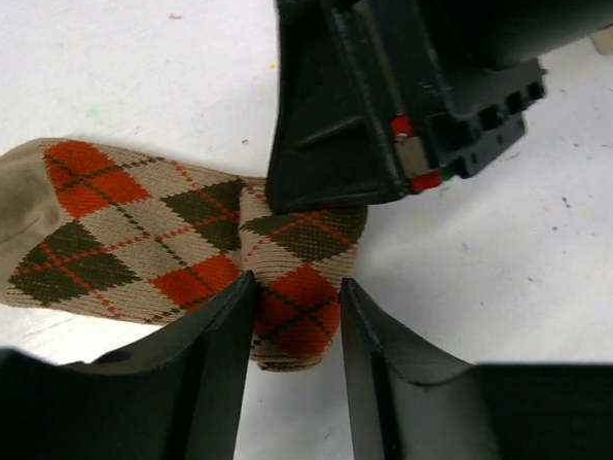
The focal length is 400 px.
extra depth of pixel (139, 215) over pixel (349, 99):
62 mm
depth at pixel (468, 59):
96 mm
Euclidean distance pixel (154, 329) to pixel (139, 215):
53 mm
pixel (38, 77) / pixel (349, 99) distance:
166 mm
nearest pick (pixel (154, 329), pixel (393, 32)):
pixel (393, 32)
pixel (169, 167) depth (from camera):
193 mm
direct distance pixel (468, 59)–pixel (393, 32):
21 mm
